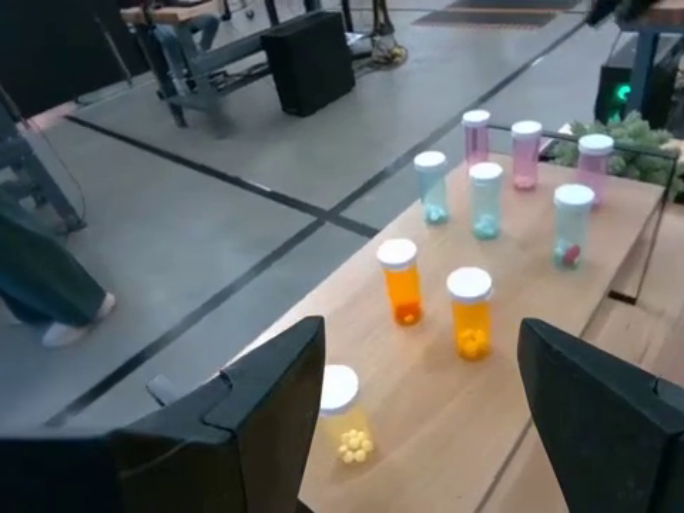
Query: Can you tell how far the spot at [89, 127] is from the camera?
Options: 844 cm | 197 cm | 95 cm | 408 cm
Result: 408 cm
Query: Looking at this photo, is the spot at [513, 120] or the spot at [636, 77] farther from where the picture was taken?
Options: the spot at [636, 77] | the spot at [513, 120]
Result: the spot at [513, 120]
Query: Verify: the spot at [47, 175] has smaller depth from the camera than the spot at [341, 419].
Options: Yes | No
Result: No
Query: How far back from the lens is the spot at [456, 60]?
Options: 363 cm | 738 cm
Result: 363 cm
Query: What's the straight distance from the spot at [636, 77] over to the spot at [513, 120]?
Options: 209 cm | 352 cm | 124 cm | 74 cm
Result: 124 cm
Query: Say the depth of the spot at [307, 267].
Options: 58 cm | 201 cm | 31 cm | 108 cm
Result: 201 cm
